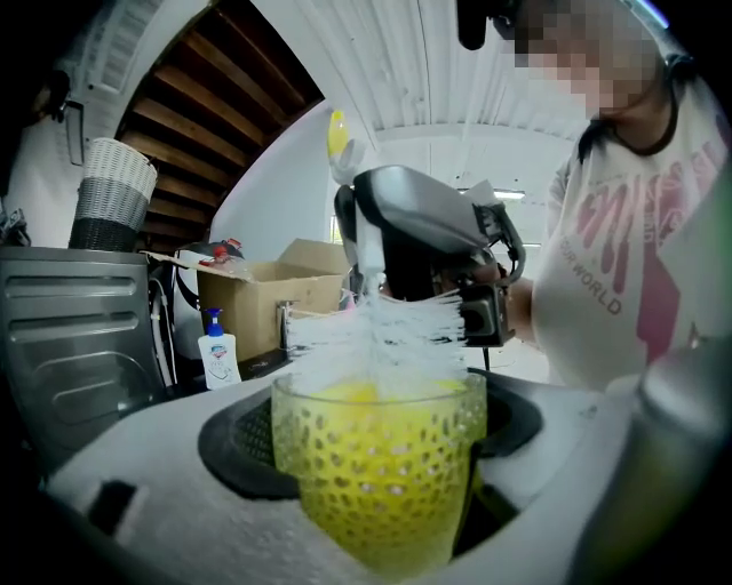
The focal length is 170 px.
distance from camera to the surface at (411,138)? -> 1.60 meters
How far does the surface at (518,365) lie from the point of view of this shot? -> 2.16 meters
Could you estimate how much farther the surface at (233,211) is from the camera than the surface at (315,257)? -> 0.41 meters
